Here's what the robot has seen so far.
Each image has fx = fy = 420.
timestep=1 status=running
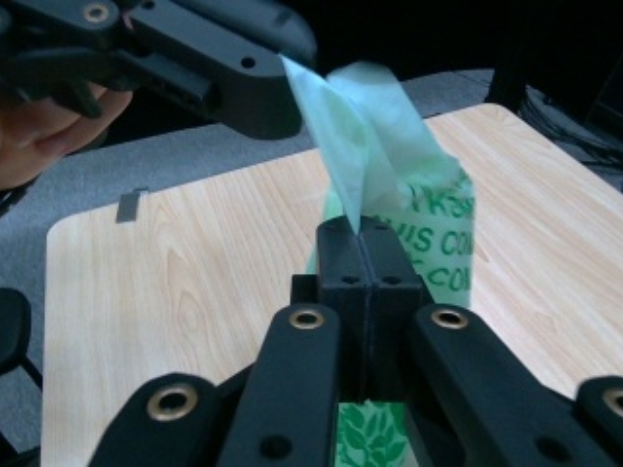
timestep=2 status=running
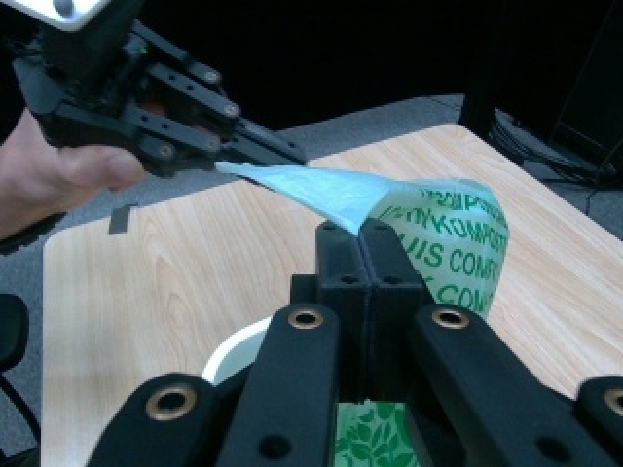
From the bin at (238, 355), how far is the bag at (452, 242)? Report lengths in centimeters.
13
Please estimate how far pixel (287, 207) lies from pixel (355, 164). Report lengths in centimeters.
13
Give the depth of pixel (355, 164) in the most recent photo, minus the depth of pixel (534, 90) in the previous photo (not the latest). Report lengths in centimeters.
-110
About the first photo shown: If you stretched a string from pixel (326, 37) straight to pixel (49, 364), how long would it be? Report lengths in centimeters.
124
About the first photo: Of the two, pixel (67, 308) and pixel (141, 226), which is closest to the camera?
pixel (67, 308)
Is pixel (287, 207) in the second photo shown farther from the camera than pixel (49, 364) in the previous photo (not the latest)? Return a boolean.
True
